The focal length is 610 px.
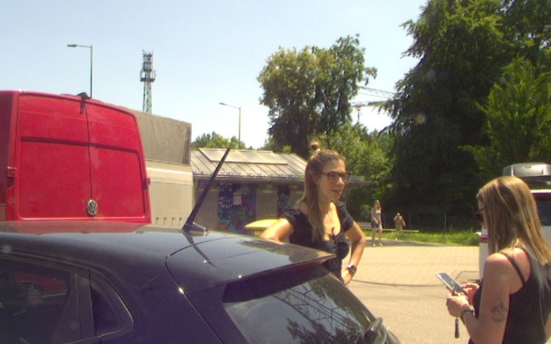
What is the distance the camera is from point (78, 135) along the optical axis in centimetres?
528

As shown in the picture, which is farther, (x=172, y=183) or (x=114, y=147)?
(x=172, y=183)

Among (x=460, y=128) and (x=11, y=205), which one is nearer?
(x=11, y=205)

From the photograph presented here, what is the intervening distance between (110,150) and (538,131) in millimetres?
31240

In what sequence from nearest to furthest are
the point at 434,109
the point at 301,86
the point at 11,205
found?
1. the point at 11,205
2. the point at 434,109
3. the point at 301,86

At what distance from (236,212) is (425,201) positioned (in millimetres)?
30719

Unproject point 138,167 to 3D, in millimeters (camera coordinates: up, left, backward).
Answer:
(46, 1386, -5989)

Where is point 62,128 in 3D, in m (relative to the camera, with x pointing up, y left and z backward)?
(0.37, 1.86, -5.12)

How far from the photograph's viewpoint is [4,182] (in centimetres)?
465

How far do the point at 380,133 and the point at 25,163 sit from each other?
179 feet

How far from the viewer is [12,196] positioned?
15.2ft

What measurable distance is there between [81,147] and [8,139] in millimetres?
745

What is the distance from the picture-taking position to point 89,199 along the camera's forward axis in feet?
17.5

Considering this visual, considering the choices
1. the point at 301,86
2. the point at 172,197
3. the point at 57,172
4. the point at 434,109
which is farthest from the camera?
the point at 301,86

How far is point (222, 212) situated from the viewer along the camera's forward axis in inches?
1153

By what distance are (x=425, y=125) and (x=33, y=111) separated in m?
53.0

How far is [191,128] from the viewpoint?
9518 mm

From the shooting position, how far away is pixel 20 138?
4774mm

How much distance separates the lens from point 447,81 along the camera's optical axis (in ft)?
175

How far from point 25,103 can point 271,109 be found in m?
65.1

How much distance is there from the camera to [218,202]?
2927 centimetres

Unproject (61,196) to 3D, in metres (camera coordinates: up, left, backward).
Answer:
(-0.20, 1.85, -5.05)
